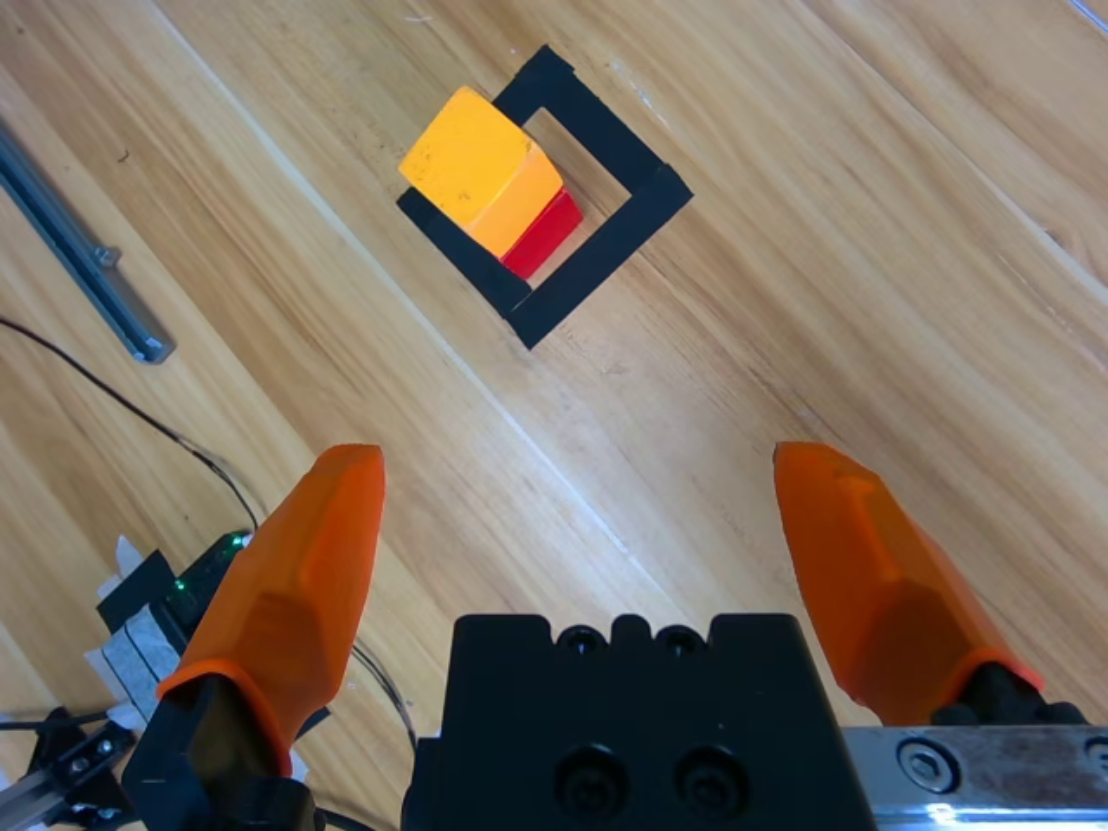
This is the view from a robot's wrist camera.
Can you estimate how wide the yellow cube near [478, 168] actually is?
Roughly 5 cm.
